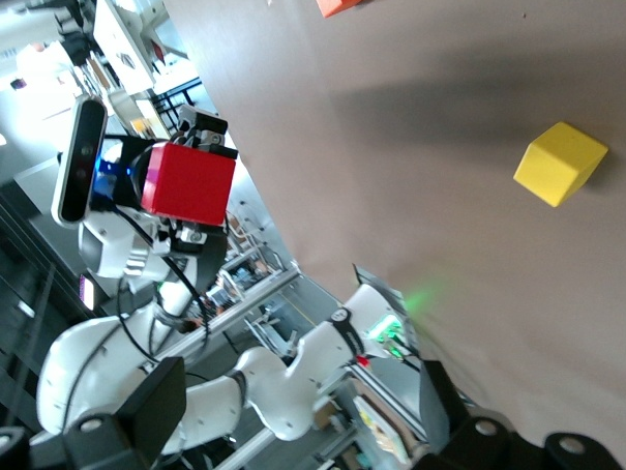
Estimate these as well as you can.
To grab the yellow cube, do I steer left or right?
right
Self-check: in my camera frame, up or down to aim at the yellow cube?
up
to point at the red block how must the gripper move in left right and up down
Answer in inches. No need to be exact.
4 left, 3 up
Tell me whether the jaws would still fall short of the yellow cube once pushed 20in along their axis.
No
